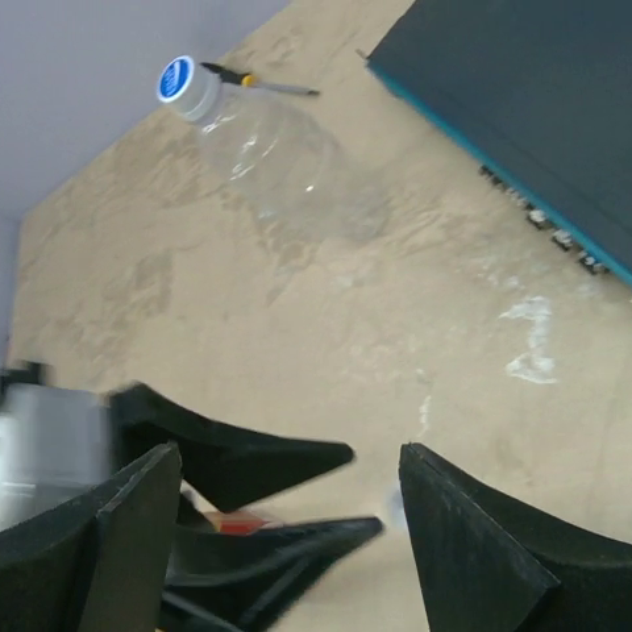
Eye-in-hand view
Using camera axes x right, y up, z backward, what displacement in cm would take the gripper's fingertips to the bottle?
(-1.8, 14.7, -21.8)

